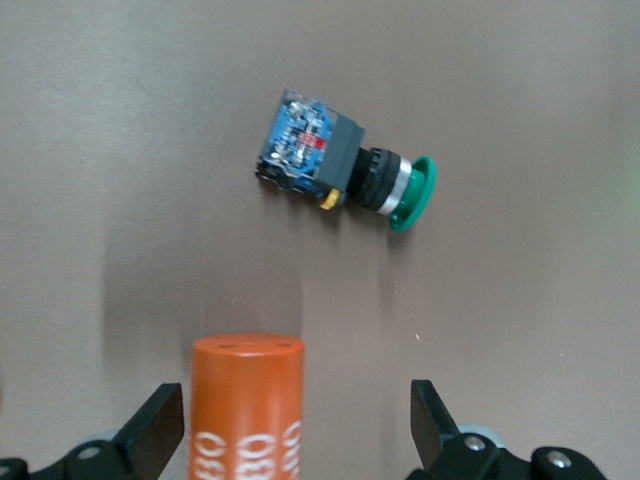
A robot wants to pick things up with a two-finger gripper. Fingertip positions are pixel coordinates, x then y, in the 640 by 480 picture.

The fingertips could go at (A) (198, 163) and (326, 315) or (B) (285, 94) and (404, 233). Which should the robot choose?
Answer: B

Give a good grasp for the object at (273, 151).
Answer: [[307, 257], [369, 102]]

